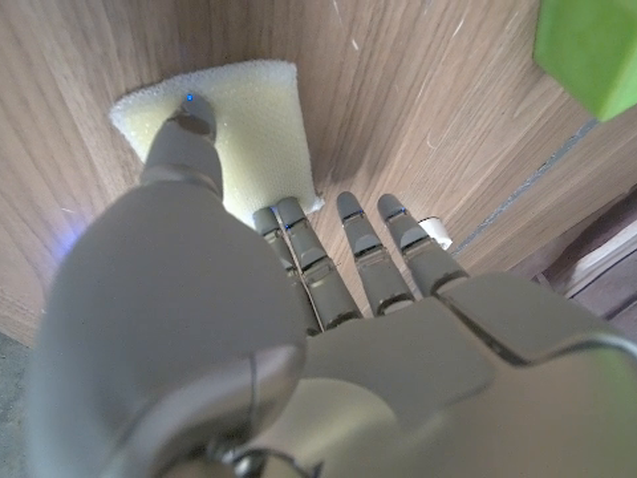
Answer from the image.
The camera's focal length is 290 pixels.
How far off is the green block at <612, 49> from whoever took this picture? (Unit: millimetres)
Maybe 123 millimetres.
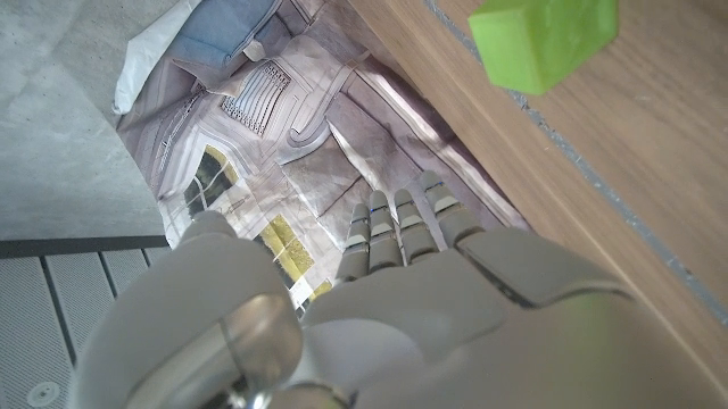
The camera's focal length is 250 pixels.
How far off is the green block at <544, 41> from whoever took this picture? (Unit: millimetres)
Maybe 158 millimetres.
